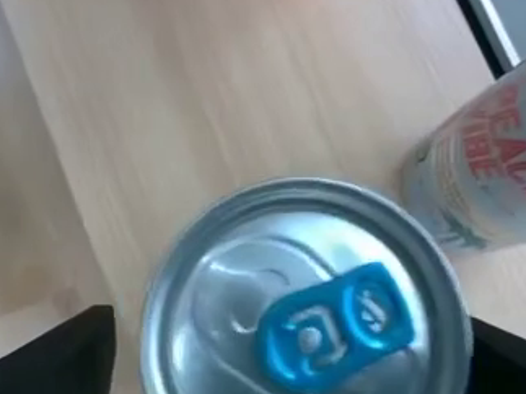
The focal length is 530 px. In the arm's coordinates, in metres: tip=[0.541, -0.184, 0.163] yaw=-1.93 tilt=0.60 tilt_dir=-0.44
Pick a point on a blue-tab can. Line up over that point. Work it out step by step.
Blue-tab can: at (305, 336)
Spot straight below the gripper: (279, 330)
Offset right in the image ~ 0.000 m
Offset up in the image ~ -0.003 m
Image right, in the arm's axes = (cos(yaw), sin(yaw)) = (cos(-1.93), sin(-1.93)) = (-0.352, -0.936)
Image up, in the arm's axes = (-sin(yaw), cos(yaw)) = (0.936, -0.352)
Move = offset right * image right + offset up * image up = 0.000 * (-0.352, -0.936) + (-0.003) * (0.936, -0.352) = (-0.003, 0.001) m
Target = tip + move = (0.541, -0.184) + (-0.003, 0.001) = (0.538, -0.183) m
Length of the move = sqrt((-0.003)**2 + 0.001**2) = 0.003 m
Lined up before moving (within 0.02 m)? 0.003 < 0.02, so yes
